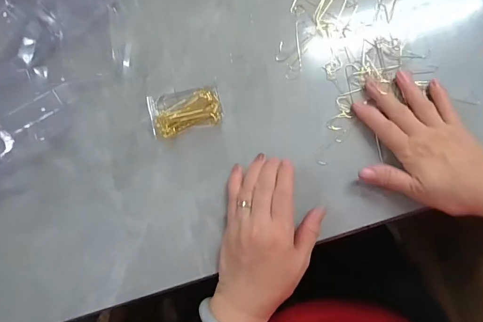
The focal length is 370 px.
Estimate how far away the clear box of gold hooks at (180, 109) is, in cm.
40.4
